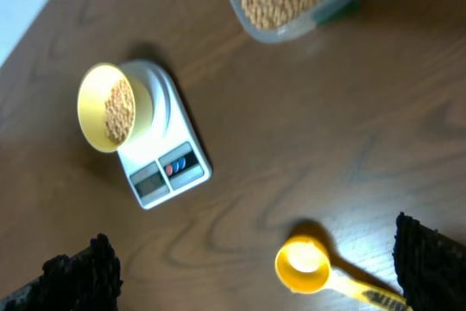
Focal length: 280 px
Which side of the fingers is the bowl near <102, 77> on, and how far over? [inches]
I'd say 8.3 inches to the left.
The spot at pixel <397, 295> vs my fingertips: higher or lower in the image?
In the image, the spot at pixel <397, 295> appears lower than the fingertips.
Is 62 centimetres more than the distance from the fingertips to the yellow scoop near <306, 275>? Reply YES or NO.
YES
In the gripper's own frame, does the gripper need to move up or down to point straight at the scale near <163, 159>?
Go down.
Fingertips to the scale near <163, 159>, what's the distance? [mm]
359 millimetres.
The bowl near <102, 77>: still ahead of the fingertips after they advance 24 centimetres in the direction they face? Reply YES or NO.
YES
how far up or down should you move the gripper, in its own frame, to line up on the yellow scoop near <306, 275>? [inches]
It's 8.2 inches down in the gripper's frame.
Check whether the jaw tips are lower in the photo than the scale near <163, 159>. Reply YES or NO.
YES.
